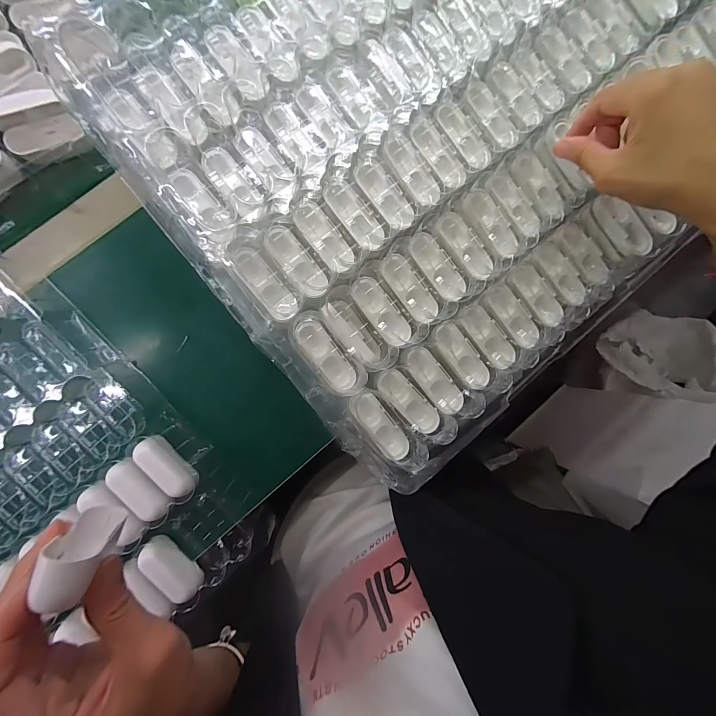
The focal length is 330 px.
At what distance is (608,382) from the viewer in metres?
0.935

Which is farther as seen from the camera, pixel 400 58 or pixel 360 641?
pixel 400 58

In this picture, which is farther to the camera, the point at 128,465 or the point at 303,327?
the point at 128,465

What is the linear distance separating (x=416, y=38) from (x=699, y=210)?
0.255 meters

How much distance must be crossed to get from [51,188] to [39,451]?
0.254 metres

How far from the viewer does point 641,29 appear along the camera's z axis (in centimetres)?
30.3

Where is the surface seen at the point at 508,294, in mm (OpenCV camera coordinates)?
(135, -56, 293)

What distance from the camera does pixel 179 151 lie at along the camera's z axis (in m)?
0.248

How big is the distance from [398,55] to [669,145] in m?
0.212

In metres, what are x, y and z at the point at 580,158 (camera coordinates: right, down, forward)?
(0.173, -0.155, 0.255)

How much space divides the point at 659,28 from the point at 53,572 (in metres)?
0.586

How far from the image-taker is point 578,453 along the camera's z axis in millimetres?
792

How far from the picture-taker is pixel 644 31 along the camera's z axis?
302 mm

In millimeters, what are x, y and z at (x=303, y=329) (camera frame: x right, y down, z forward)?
(-44, -23, 266)

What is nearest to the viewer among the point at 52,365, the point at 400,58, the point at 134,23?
the point at 134,23

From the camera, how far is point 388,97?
0.888 feet

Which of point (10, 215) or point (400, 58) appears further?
point (10, 215)

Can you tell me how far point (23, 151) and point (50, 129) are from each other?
3.3 centimetres

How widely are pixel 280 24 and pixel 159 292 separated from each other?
0.251 meters

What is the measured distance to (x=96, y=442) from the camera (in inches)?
12.07

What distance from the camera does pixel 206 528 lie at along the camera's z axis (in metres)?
0.325

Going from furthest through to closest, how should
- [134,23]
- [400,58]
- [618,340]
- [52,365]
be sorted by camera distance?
1. [618,340]
2. [52,365]
3. [400,58]
4. [134,23]

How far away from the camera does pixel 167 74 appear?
0.236 meters
